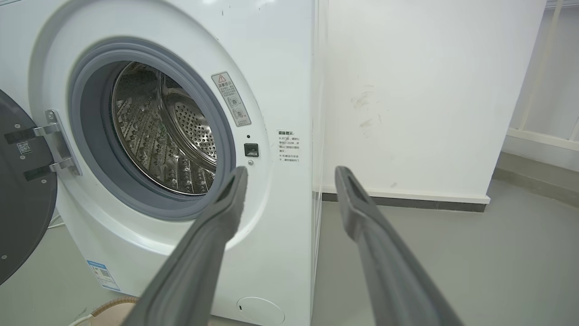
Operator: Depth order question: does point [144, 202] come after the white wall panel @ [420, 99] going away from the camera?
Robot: No.
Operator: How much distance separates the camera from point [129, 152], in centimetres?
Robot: From the lens, point [129, 152] is about 54.2 centimetres away.
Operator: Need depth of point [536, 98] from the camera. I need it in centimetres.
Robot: Point [536, 98] has a depth from the camera of 108.1 centimetres.
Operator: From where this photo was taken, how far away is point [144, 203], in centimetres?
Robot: In this image, the depth of point [144, 203] is roughly 47.6 centimetres.
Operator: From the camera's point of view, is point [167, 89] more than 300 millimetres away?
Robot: Yes.
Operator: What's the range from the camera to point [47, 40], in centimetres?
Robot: The camera sees point [47, 40] at a depth of 35.3 centimetres.
